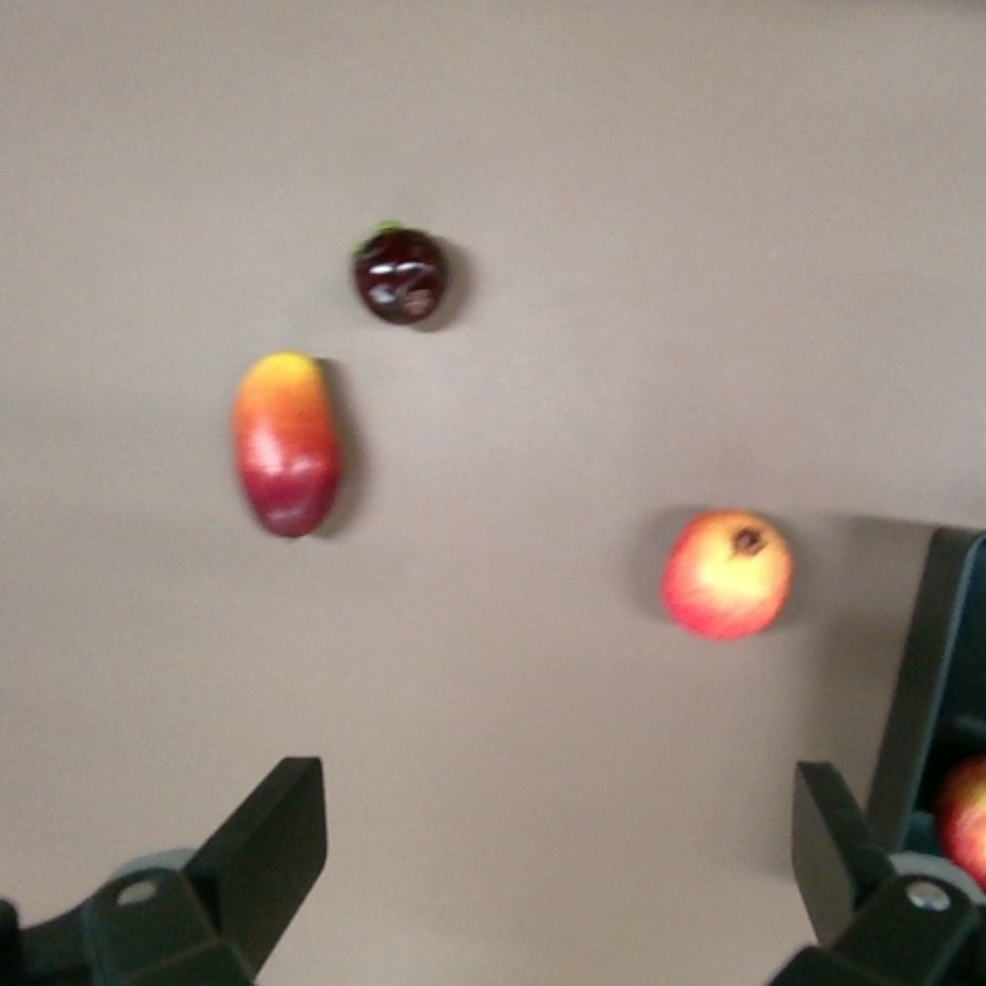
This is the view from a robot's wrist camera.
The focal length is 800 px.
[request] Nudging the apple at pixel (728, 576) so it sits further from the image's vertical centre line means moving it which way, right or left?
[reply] right
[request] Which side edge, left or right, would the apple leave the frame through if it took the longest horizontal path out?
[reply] left
